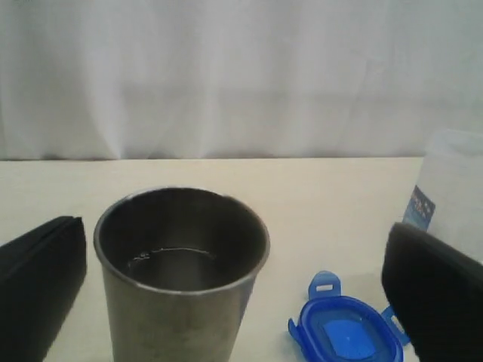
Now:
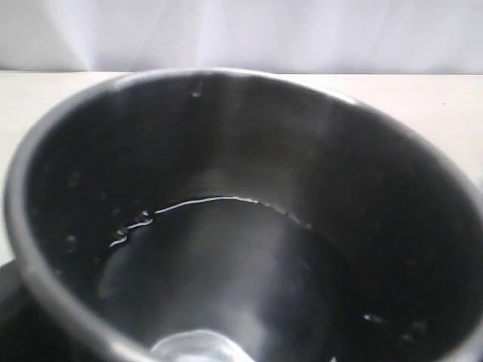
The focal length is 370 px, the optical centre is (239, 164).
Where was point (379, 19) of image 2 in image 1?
[343, 116]
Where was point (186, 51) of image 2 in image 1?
[191, 143]
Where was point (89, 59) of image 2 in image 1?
[119, 150]
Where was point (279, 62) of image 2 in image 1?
[265, 149]
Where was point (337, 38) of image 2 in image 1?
[310, 131]
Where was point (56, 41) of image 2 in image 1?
[97, 139]
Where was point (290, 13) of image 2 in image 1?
[271, 114]
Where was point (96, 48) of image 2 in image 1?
[125, 143]
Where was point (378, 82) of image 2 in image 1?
[346, 163]
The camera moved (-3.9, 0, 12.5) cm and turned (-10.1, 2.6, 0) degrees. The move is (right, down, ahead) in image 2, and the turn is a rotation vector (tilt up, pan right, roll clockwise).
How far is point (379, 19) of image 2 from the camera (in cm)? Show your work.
Match in image 1: (343, 116)
Lens distortion: small
Without the rotation = (343, 116) rotated by (10.1, -2.6, 0) degrees = (329, 48)
Shift in x = 329 - 379 = -50 px
Pixels from centre = 329 - 239 = 90 px
Depth = (focal length × move right - pixels from centre × move ahead) / shift = (370 × (-3.9) - 90 × 12.5) / (-50) = (-1443 - 1125) / (-50) = -2568 / (-50) = 51.4 cm
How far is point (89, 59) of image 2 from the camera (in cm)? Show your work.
Match in image 1: (119, 150)
Lens distortion: small
Without the rotation = (119, 150) rotated by (10.1, -2.6, 0) degrees = (97, 83)
Shift in y = 83 - 59 = 24 px
Pixels from centre = 83 - 164 = -81 px
Depth = (focal length × move down - pixels from centre × move ahead) / shift = (370 × 0 - (-81) × 12.5) / 24 = (0 - (-1012.5)) / 24 = 1012.5 / 24 = 42.2 cm
